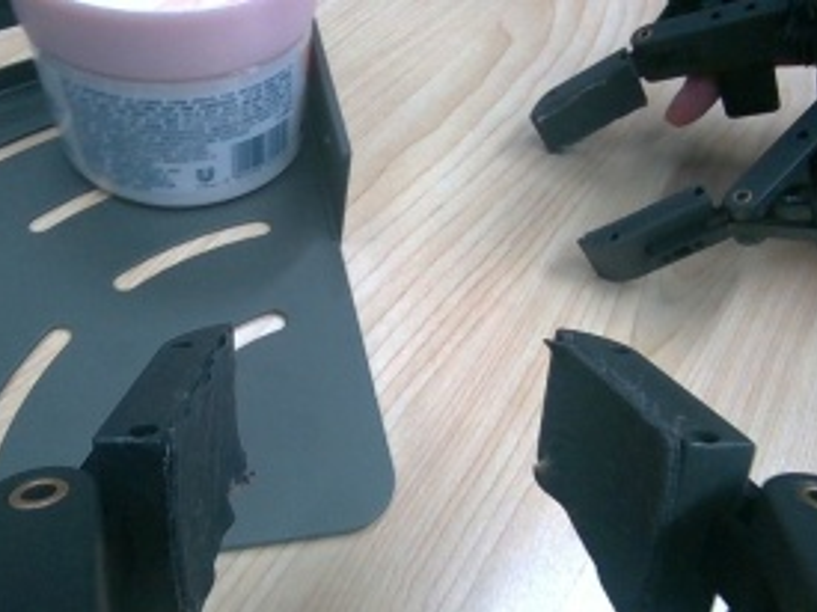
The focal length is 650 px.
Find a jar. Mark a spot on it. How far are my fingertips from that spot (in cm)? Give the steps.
Where the fingertips would meet: at (388, 399), depth: about 11.4 cm
Jar: at (173, 75), depth: about 18.4 cm
Forward = object depth - fingertip depth = 18.4 - 11.4 = 7.0 cm
Right of the fingertips: about -5.5 cm
Down from the fingertips: about -8.8 cm
Straight-line distance = sqrt(forward^2 + right^2 + down^2) = sqrt(7.0^2 + (-5.5)^2 + (-8.8)^2) = 12.5 cm
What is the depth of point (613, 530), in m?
0.084
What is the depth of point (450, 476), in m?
0.182
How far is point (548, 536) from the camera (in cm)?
17.4
